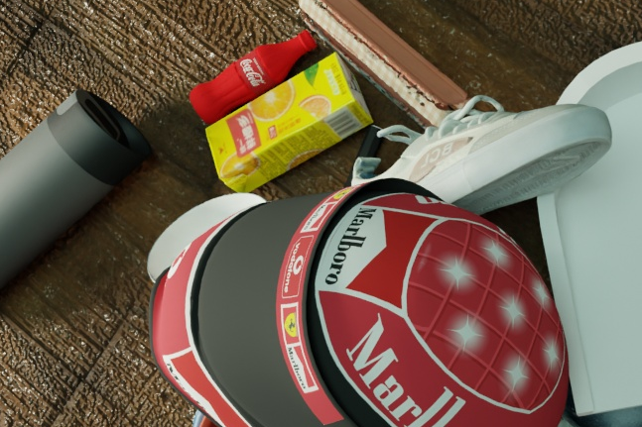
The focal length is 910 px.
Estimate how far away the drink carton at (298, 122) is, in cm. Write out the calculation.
Opposite edges: (214, 166), (358, 85)
Actual size ≈ 14.0 cm
Size in pixels = √((358 − 214)² + (166 − 85)²) = 165 px
Depth = focal length × actual size ÷ size in pixels = 910 × 14.0 ÷ 165 = 77.2 cm
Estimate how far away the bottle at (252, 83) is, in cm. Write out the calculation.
Opposite edges: (194, 111), (312, 36)
Actual size ≈ 12.1 cm
Size in pixels = √((312 − 194)² + (111 − 36)²) = 140 px
Depth = focal length × actual size ÷ size in pixels = 910 × 12.1 ÷ 140 = 78.7 cm
